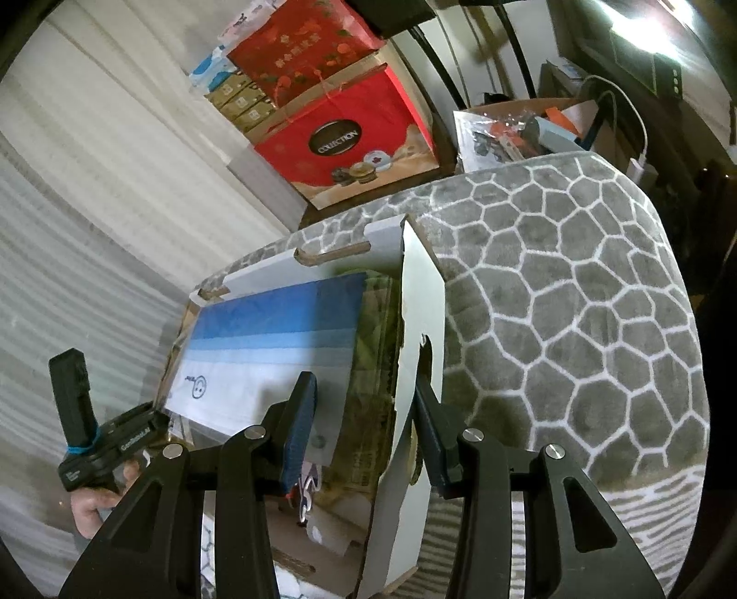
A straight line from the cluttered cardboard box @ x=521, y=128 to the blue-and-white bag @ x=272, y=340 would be five hundred fifty-nine millimetres long.
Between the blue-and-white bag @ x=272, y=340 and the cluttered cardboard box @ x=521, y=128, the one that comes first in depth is the blue-and-white bag.
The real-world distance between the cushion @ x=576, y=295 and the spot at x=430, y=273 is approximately eighty-nine millimetres.
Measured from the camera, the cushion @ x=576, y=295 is one hundred twenty-eight millimetres away.
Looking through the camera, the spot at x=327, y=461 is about one hundred millimetres away.
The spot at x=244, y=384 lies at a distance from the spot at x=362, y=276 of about ninety millimetres.
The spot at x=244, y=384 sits one hundred forty-six millimetres from the camera.
